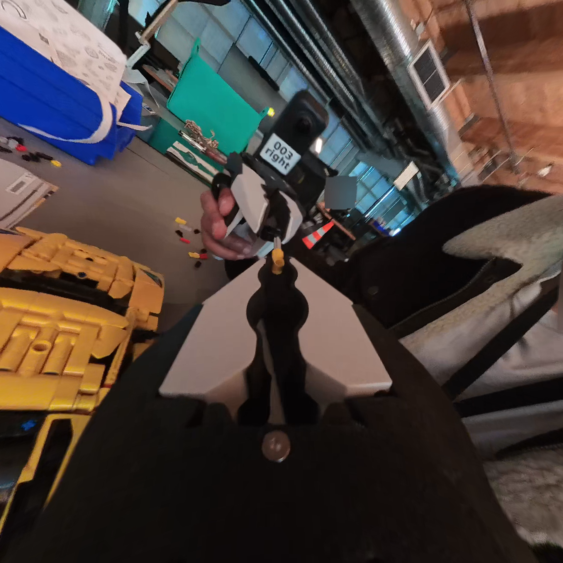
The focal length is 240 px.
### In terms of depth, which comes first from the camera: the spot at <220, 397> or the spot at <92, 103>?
the spot at <220, 397>

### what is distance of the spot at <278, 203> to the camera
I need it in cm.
approx. 22.0 cm

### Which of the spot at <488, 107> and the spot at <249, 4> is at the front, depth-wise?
the spot at <488, 107>

